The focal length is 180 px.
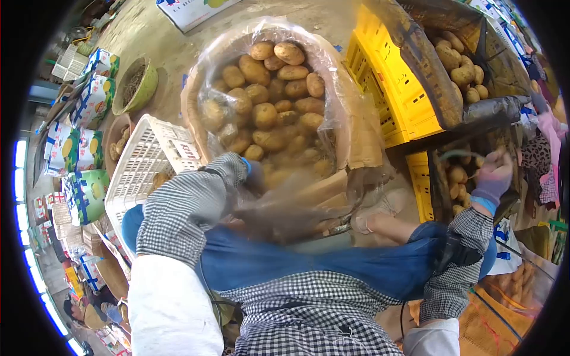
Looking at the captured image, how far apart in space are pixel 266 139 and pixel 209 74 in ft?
0.918

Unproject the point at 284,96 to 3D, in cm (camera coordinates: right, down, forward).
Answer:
(-3.9, -28.1, 58.2)

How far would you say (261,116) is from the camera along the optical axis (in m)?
0.512

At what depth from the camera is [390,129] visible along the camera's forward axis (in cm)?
47.4

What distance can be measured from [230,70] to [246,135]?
0.224 m

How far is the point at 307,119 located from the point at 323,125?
0.076 meters

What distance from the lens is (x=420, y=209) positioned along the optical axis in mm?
614

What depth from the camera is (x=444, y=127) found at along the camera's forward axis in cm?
26.0

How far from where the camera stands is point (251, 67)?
486 millimetres

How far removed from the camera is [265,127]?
540 millimetres

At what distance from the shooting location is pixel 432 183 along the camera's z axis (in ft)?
1.537

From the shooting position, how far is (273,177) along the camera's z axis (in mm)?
576

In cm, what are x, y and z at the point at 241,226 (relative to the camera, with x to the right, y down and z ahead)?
(-14.4, 12.9, 45.4)

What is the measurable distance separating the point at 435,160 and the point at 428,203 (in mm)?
228

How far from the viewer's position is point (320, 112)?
525 mm

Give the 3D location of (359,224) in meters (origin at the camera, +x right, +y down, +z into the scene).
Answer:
(0.222, 0.163, 0.594)

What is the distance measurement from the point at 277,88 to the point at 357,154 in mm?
356
